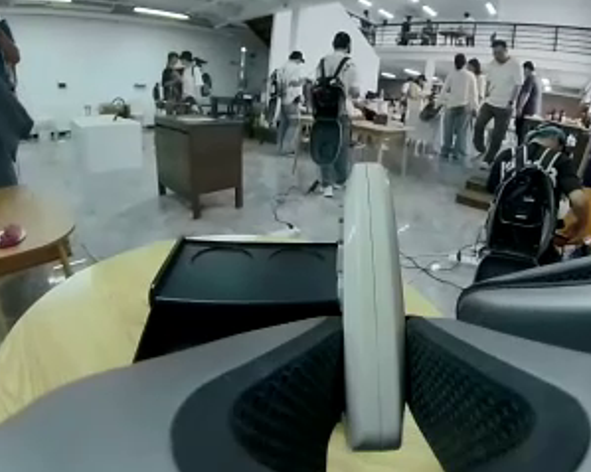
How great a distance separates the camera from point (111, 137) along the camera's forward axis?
128.42 inches

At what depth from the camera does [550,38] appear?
2632mm

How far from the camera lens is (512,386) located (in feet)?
0.194

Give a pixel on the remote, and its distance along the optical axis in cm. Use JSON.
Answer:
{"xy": [372, 303], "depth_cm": 10.5}

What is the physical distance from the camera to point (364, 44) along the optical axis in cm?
428.3

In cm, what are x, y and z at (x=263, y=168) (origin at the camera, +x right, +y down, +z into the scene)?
(-42.5, -85.5, 387.8)

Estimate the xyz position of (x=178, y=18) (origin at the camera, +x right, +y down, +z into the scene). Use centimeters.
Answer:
(-224.1, -362.6, 442.7)

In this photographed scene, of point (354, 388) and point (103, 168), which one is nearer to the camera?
point (354, 388)

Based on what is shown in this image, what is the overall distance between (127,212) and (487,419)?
294.8cm

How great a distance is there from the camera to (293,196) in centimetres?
308.3

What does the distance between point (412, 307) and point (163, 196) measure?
9.485 ft

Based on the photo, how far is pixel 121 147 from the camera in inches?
133.60

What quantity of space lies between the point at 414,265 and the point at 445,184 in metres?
2.113

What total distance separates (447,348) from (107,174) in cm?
405.2

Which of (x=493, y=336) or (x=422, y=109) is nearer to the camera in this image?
(x=493, y=336)

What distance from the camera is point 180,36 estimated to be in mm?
4573

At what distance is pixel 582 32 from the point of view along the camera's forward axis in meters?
2.295

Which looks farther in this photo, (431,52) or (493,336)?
(431,52)
